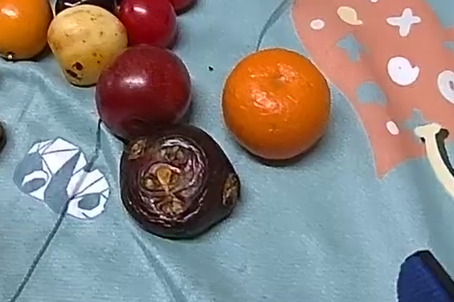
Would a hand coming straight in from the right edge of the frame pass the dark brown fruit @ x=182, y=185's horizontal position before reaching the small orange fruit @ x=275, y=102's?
no
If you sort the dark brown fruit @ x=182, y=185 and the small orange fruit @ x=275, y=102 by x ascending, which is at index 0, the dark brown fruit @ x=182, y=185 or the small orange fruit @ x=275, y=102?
the dark brown fruit
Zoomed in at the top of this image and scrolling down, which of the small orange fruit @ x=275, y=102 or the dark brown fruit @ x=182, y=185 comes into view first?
the small orange fruit
